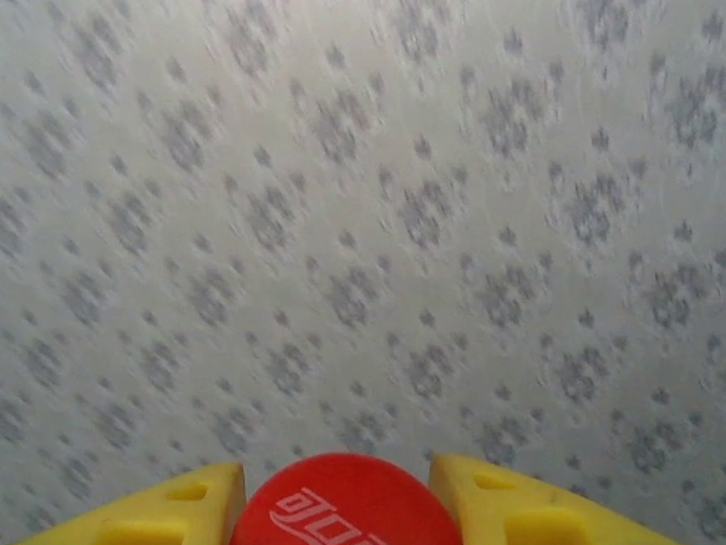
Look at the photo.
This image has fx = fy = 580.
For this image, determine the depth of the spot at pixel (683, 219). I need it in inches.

Roughly 15.8in.

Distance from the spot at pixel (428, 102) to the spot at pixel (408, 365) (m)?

Roughly 0.203m.

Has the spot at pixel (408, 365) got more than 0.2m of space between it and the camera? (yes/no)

Yes.

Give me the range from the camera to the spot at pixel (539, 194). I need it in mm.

Roughly 406mm.

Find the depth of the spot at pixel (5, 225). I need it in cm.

Roughly 46.5cm.

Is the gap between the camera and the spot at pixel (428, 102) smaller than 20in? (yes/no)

Yes.

